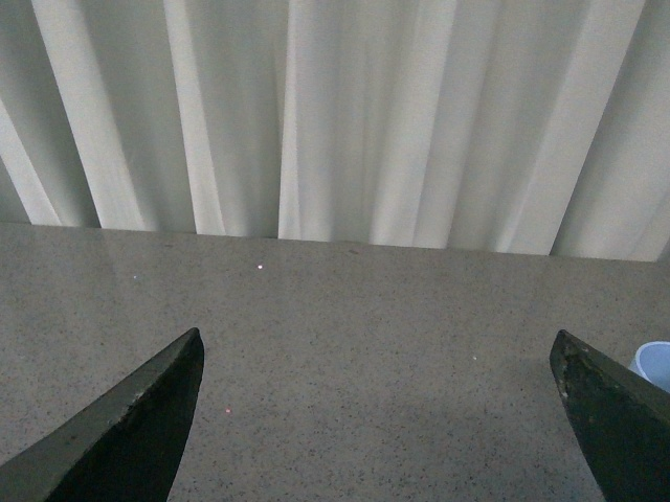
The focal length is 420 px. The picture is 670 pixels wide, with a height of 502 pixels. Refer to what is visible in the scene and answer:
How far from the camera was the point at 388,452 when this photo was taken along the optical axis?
1.206 feet

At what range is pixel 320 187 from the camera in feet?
2.014

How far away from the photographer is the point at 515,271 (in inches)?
24.32

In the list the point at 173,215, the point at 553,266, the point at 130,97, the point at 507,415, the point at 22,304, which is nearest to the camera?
the point at 507,415

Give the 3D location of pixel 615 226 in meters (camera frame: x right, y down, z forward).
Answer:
(0.422, -0.046, 0.622)

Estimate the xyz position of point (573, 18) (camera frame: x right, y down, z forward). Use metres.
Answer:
(0.274, -0.274, 0.474)

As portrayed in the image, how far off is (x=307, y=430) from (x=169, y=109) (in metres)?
0.465

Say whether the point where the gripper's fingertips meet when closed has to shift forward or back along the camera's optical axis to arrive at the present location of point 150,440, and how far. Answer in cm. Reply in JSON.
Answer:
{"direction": "back", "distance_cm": 2.6}

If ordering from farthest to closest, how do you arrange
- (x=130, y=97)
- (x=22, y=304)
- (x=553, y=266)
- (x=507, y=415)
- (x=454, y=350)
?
(x=553, y=266)
(x=130, y=97)
(x=22, y=304)
(x=454, y=350)
(x=507, y=415)

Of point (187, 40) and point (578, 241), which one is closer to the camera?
point (187, 40)

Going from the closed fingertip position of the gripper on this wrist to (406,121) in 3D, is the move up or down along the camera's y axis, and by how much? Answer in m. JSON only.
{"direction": "up", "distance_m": 0.199}

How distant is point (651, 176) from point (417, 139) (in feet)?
1.077

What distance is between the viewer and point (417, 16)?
0.476m

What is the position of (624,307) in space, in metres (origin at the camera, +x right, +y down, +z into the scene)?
(0.385, 0.067, 0.549)

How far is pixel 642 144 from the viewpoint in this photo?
1.803 ft

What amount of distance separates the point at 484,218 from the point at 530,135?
142 millimetres

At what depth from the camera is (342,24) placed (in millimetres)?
501

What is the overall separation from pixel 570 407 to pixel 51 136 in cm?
73.5

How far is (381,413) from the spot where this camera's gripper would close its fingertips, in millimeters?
329

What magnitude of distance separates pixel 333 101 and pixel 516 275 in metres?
0.358

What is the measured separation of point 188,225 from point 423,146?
1.316 ft

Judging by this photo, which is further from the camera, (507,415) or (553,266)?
(553,266)

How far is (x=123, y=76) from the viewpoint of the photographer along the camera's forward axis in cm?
55.0

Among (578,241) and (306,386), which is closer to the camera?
(306,386)

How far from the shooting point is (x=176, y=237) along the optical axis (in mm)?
672

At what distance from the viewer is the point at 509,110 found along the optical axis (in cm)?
55.5

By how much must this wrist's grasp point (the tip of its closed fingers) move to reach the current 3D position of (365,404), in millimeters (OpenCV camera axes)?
(22, 124, 309)
